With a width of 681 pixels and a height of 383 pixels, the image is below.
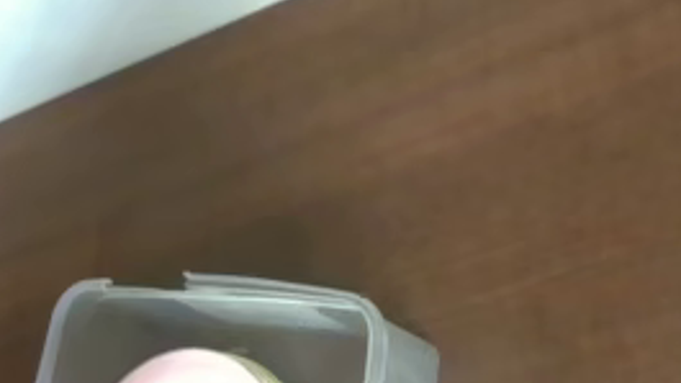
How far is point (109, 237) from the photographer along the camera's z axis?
0.597m

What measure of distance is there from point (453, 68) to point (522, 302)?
5.99 inches

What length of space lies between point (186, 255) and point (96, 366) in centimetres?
10.6

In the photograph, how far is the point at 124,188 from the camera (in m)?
0.603

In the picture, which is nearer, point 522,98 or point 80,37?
point 522,98

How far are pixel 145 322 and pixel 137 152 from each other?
0.157 m

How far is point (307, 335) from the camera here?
497mm

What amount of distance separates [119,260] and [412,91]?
0.738 ft

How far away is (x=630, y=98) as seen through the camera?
44.3 cm

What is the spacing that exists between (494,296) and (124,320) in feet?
0.649

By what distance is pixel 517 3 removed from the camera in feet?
1.628

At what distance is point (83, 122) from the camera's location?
64.1 centimetres

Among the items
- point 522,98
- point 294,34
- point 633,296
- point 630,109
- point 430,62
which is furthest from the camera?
point 294,34

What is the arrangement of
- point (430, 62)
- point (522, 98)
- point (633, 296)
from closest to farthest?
point (633, 296) < point (522, 98) < point (430, 62)

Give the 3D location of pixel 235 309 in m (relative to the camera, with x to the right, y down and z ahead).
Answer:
(-0.052, 0.062, 0.457)

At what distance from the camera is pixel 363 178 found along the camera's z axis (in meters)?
0.514

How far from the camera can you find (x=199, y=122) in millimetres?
590

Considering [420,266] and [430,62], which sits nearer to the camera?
[420,266]

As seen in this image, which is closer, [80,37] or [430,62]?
[430,62]

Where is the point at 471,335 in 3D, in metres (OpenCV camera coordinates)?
(0.072, 0.078, 0.450)

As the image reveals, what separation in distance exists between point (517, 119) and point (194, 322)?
218 millimetres

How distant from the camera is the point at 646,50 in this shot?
0.447m

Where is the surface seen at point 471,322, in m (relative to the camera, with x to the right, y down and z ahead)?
(0.072, 0.071, 0.452)
